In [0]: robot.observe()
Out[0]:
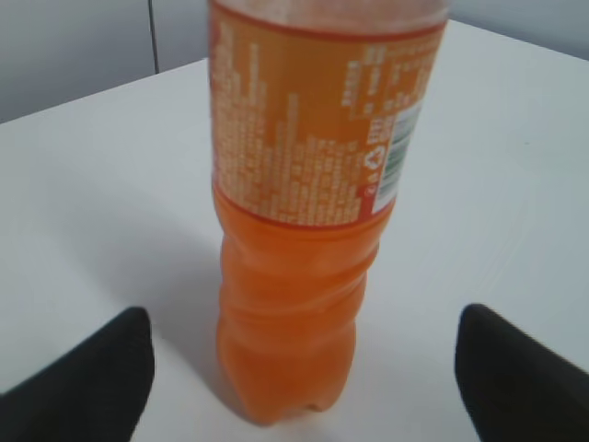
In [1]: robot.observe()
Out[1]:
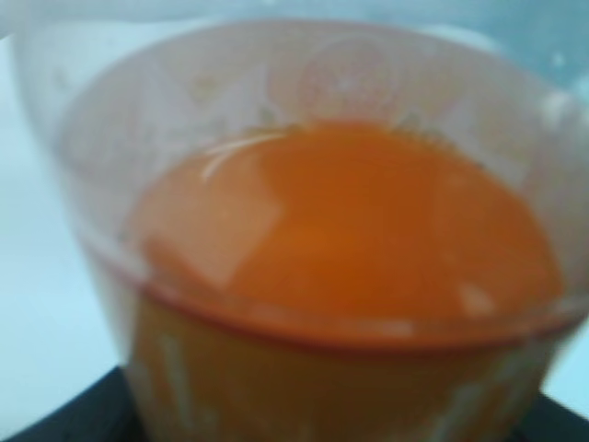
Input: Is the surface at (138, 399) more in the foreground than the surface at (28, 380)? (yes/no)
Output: Yes.
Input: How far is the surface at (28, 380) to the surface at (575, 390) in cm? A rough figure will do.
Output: About 22 cm.
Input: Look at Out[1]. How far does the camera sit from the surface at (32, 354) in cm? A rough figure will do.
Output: About 20 cm.
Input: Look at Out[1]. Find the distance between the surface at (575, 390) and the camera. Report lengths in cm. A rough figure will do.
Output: About 18 cm.
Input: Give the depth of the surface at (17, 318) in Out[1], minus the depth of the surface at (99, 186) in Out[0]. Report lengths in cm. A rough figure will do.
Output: -9 cm.
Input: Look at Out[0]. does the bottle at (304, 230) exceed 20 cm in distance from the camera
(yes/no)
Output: No.
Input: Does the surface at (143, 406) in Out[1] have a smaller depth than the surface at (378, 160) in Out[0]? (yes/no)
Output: Yes.
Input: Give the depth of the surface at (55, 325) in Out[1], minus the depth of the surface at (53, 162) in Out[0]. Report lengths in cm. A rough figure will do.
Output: -11 cm.
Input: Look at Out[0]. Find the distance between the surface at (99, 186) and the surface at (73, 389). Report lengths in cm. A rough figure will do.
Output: About 24 cm.
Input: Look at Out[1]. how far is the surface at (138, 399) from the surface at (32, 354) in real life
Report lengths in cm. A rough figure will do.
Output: About 15 cm.
